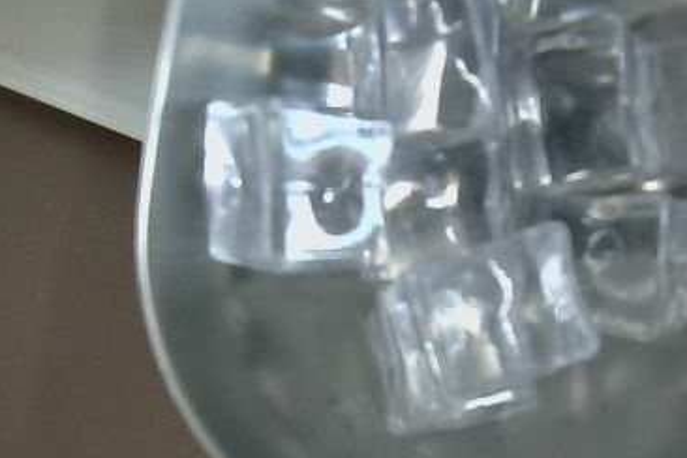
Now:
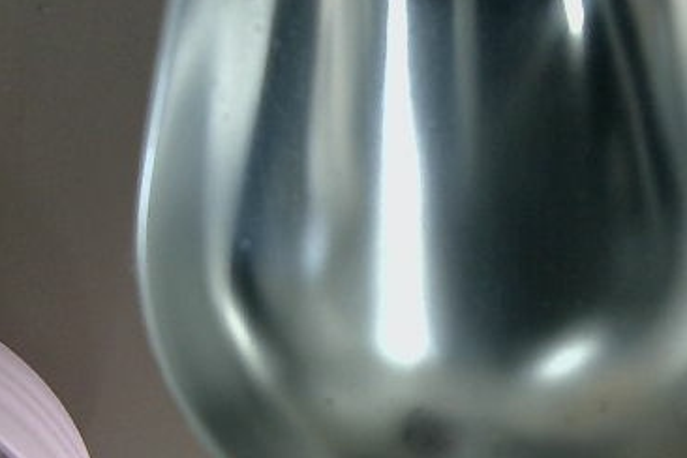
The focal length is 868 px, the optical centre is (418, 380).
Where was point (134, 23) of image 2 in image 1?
[117, 302]
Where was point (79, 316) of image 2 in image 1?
out of view
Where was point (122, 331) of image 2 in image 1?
out of view
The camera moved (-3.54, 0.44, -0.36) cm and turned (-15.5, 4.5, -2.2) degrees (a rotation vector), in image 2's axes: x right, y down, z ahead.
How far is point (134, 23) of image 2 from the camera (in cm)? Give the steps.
In image 1: (117, 302)
Lens distortion: small
Corrected for the turn = (117, 302) rotated by (15.5, -4.5, 2.2) degrees = (23, 32)
Disparity in x = 23 - 134 = -111 px
Pixels from centre = 23 - 418 = -395 px
Depth = (focal length * move right - pixels from centre * move ahead) / disparity = (868 * (-3.54) - (-395) * (-0.36)) / (-111) = (-3072.72 - 142.2) / (-111) = -3214.92 / (-111) = 29.0 cm
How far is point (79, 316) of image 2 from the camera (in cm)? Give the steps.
In image 1: out of view, so can't triangulate
Depth by eye: about 34.5 cm
